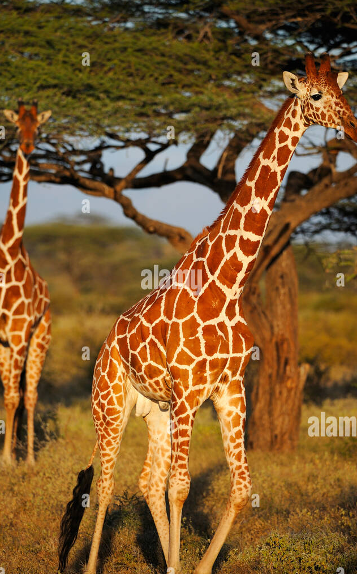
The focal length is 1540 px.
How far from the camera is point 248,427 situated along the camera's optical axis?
20623mm

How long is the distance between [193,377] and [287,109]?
1882mm

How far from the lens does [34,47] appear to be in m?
19.2

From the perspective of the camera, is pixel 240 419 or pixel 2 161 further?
pixel 2 161

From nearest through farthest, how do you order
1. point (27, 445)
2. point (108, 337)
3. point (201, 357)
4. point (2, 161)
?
point (201, 357)
point (108, 337)
point (27, 445)
point (2, 161)

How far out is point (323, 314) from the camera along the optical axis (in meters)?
47.8

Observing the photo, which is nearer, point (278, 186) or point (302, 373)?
point (278, 186)

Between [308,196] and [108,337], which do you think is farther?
[308,196]

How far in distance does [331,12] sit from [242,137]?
2.58 m

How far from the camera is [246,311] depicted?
20392 mm

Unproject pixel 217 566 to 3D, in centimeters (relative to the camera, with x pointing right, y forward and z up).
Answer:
(29, 1150, -209)

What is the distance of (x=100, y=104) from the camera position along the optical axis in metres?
18.8

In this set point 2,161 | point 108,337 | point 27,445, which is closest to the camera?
point 108,337

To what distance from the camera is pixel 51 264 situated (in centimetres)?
7756

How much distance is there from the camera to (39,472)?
16.5 metres

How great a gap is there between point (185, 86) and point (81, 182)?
1.85 metres

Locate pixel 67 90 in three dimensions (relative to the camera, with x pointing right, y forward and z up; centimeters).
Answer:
(-139, 1942, 247)

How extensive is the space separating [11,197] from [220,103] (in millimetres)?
2722

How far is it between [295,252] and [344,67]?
13.6 m

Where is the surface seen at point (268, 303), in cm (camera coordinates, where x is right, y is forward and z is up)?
(125, 2149, -23)

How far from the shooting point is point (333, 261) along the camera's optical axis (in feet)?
66.2

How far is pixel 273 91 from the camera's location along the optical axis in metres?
19.7

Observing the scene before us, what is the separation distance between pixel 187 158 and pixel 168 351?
12329 millimetres
